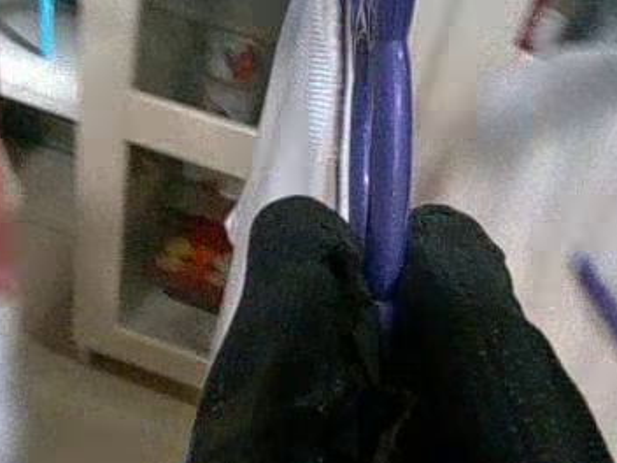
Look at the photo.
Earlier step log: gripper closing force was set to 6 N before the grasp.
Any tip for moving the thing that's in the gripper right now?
Keep a steady grip and move slowly so it doesn't slip out or swing into the furniture.

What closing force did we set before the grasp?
6 N

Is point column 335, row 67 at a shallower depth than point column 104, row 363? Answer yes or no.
Yes.

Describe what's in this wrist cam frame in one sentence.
Two black gripper fingers hold a glossy purple item next to something white, with a pale glass-panelled cabinet blurred in the background.

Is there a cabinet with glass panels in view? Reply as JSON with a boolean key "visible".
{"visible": true}

